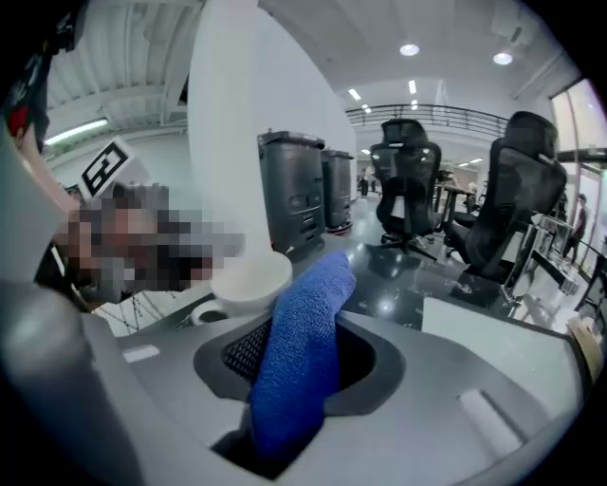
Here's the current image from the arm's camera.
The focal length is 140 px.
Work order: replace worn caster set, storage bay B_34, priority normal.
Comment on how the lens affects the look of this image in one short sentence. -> The wide fisheye lens bends straight lines and leaves the corners dark.
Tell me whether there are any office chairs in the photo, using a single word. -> Yes
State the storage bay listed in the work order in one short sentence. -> The storage bay listed is B_34.
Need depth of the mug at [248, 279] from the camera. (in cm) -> 12.3 cm.
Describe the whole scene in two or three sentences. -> A wide-angle view shows a bright indoor workspace with a blue cloth in the foreground and a white mug just behind it. Black mesh chairs stand to the right, and dark bins sit beside a white wall or column. Part of the left side is pixelated, and ceiling lights shine overhead.
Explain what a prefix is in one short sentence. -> A prefix is a group of letters added to the start of a word to change its meaning.
